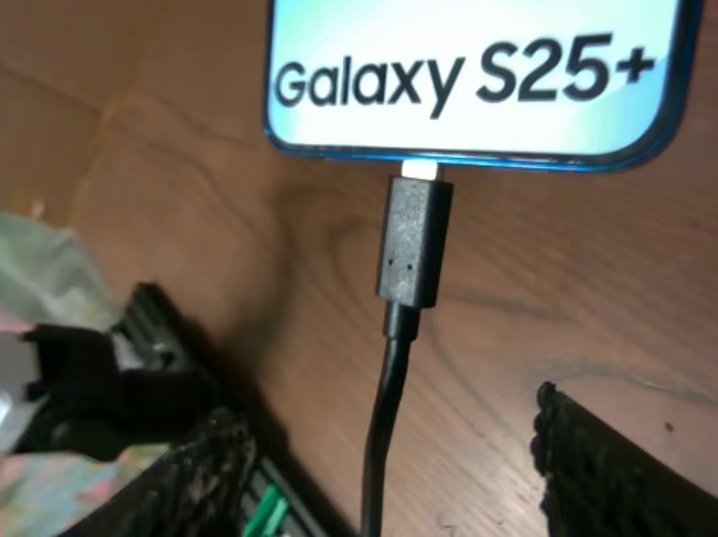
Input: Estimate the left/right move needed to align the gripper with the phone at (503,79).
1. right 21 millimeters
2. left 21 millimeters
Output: 1
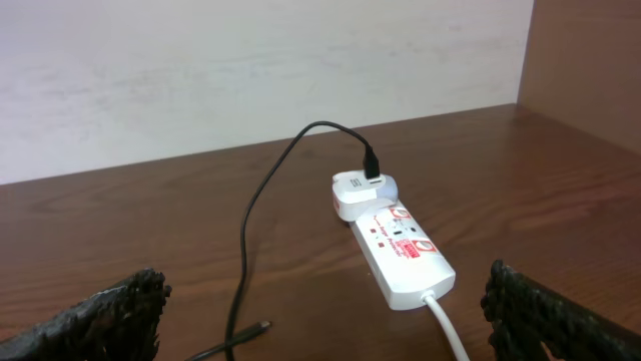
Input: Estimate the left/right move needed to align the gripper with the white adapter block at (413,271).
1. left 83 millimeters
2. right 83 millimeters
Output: 2
